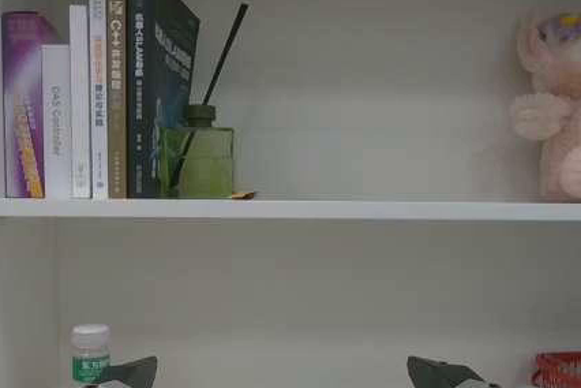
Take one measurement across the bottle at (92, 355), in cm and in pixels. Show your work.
Physical span ≈ 3.8 cm
Opposite edges: (72, 355), (108, 355)
Apparent span = 108 - 72 = 36 px
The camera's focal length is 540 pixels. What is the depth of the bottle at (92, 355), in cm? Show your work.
Depth = focal length * physical span / apparent span = 540 * 3.8 / 36 = 57.0 cm
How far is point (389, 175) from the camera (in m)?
0.80
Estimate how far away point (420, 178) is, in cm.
80.4
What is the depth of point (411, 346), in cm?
82.5
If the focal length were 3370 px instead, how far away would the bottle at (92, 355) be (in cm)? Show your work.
Depth = focal length * physical span / apparent span = 3370 * 3.8 / 36 = 355.7 cm
